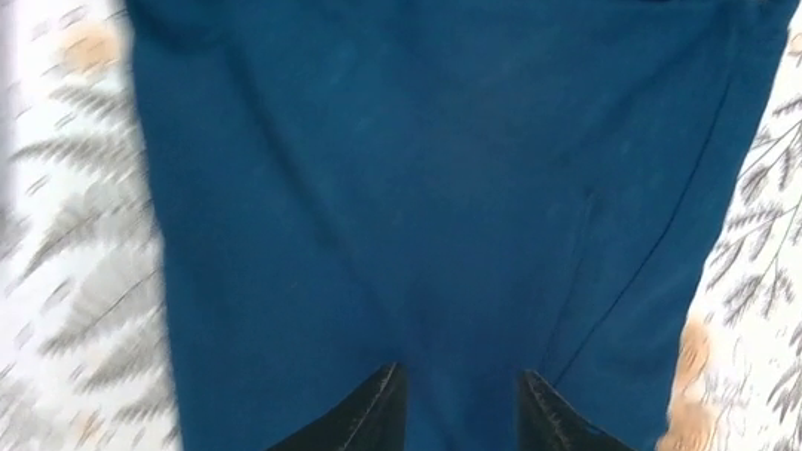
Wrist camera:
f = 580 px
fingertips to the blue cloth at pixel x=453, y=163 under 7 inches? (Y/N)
Y.
